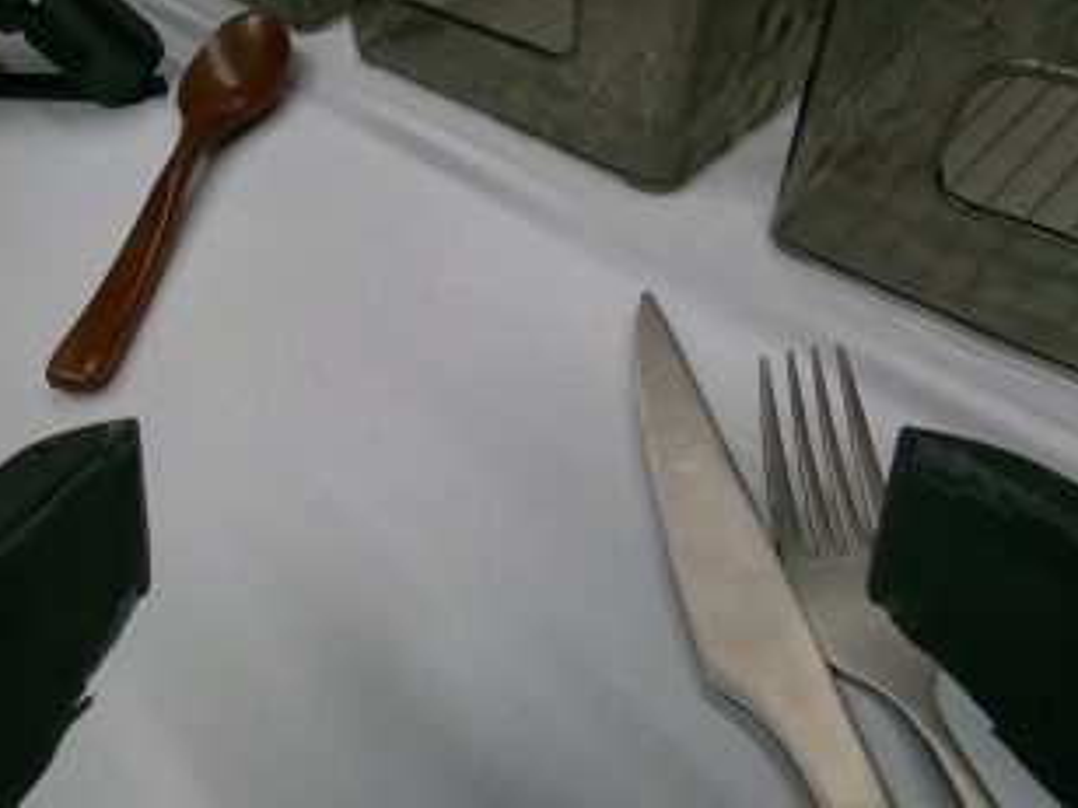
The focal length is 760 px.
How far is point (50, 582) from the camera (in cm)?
6.7
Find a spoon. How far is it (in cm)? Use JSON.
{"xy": [232, 85], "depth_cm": 26.8}
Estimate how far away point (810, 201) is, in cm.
18.8
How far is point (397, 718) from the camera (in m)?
0.137
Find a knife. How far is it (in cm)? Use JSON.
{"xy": [761, 659], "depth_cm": 13.3}
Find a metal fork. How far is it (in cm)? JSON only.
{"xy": [824, 529], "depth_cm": 14.9}
